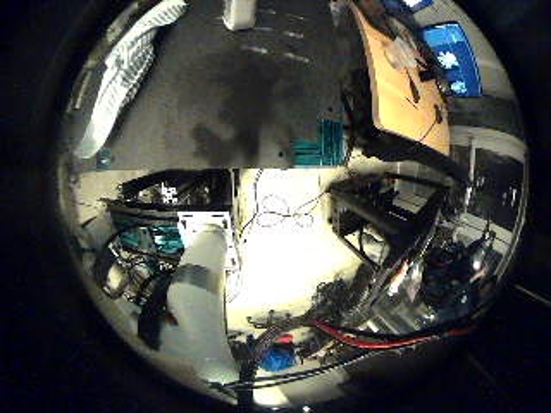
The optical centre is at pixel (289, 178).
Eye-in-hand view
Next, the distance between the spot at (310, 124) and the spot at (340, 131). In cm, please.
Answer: 8 cm or so.
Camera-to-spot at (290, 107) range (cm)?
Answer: Approximately 21 cm.
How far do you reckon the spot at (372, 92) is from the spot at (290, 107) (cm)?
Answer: Best guess: 28 cm.
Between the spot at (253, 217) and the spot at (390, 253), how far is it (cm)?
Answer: The distance is about 99 cm.
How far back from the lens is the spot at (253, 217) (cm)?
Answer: I'd estimate 106 cm.
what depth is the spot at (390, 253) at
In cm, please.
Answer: The depth is 36 cm.
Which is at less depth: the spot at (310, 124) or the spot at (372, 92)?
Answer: The spot at (310, 124) is in front.
